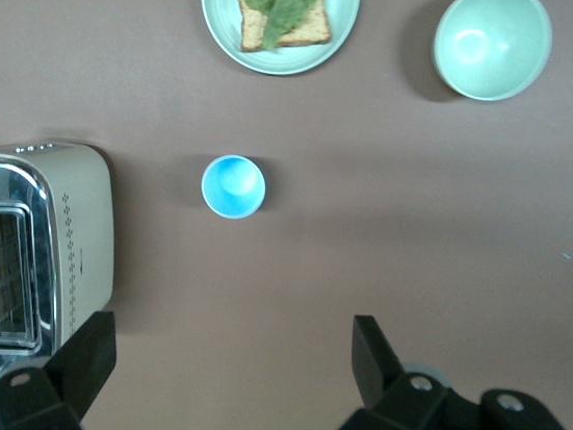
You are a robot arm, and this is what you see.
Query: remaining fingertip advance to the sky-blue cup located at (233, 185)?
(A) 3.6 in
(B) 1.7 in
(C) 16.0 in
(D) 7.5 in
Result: C
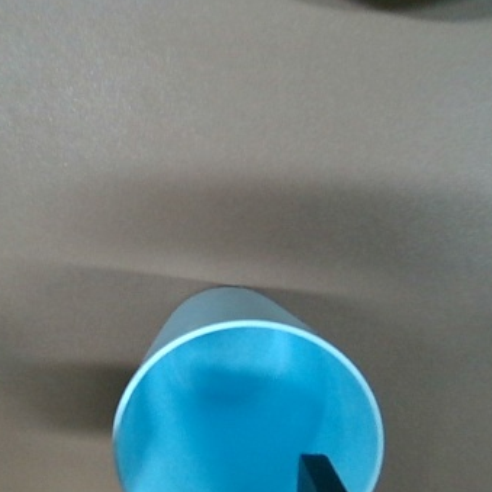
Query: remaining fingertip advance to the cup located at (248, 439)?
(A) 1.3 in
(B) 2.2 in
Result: B
